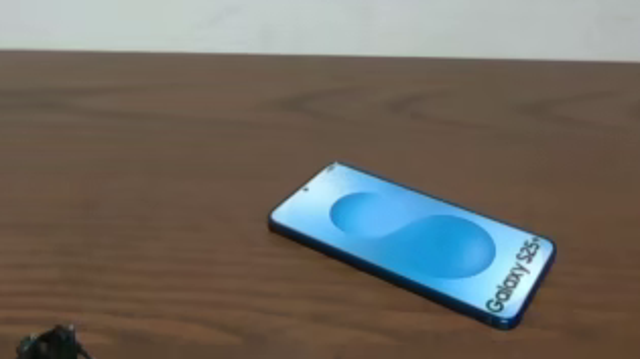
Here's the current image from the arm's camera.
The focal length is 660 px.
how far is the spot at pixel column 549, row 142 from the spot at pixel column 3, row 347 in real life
371 millimetres
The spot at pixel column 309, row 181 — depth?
442 millimetres
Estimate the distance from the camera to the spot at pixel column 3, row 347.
327 millimetres
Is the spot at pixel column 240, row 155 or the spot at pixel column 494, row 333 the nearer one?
the spot at pixel column 494, row 333
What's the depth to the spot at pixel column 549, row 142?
481 millimetres
